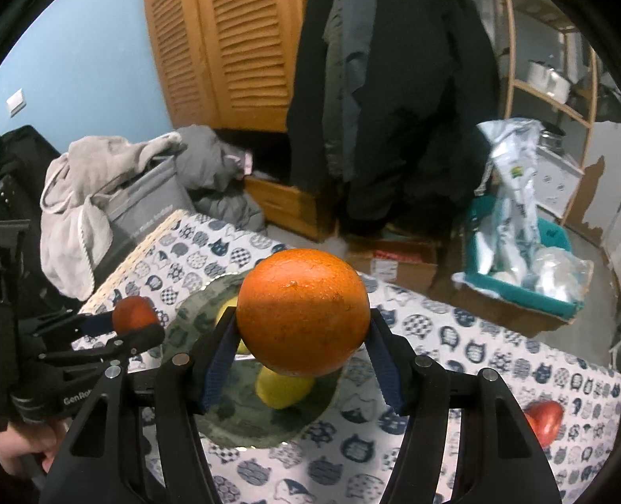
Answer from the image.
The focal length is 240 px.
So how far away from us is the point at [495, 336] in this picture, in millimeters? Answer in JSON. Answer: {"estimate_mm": 263}
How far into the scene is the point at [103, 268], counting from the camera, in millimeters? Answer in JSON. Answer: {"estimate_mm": 391}
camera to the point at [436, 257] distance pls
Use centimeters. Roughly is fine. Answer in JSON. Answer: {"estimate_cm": 65}
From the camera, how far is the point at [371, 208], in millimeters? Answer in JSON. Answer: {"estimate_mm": 522}
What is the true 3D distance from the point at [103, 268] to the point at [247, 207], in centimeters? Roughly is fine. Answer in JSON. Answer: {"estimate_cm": 60}
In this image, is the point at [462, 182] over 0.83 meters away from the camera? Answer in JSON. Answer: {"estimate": false}
